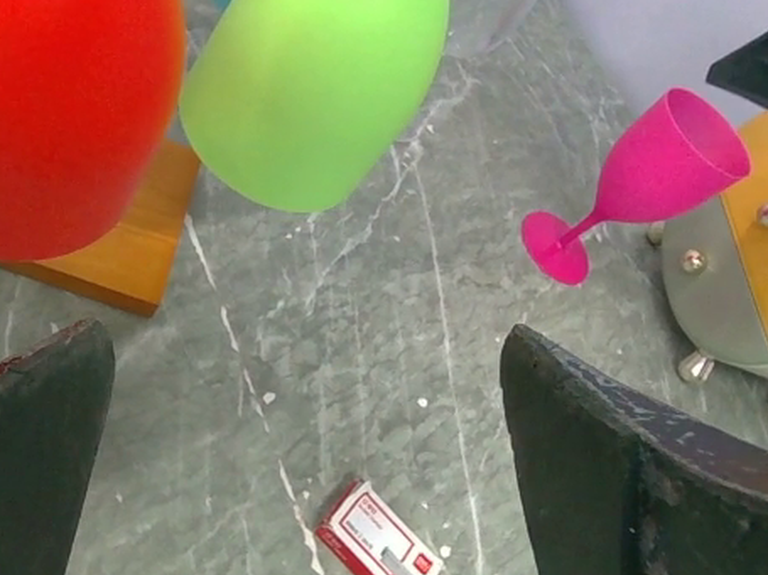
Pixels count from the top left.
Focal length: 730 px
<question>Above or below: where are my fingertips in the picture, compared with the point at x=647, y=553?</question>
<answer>above</answer>
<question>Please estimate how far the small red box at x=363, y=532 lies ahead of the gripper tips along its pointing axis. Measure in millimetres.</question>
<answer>53 mm</answer>
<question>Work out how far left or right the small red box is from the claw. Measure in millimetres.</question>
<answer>22 mm to the right</answer>
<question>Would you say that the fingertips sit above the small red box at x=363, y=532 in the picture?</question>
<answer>yes</answer>
